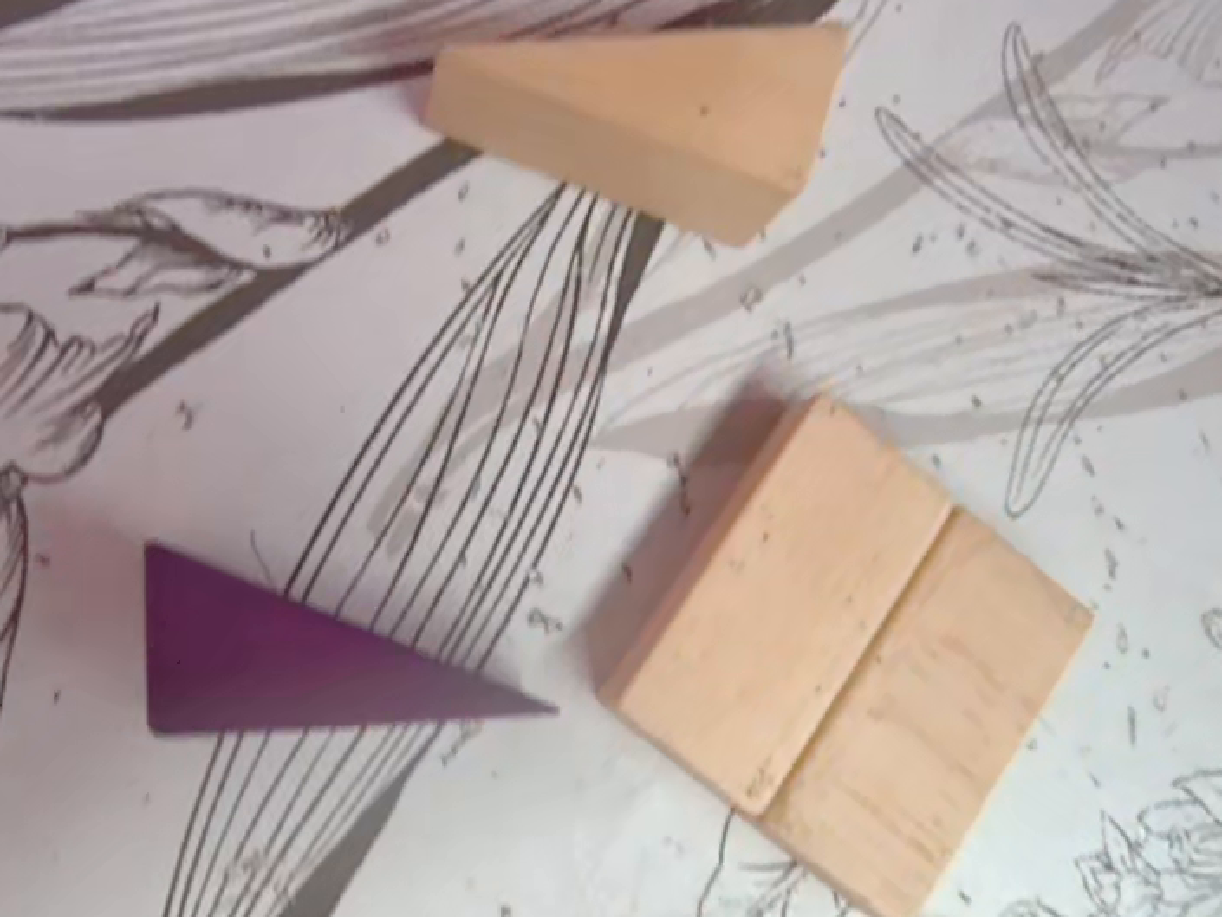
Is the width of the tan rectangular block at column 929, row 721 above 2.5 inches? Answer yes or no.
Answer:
no
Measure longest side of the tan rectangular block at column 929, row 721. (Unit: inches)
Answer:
~2 inches
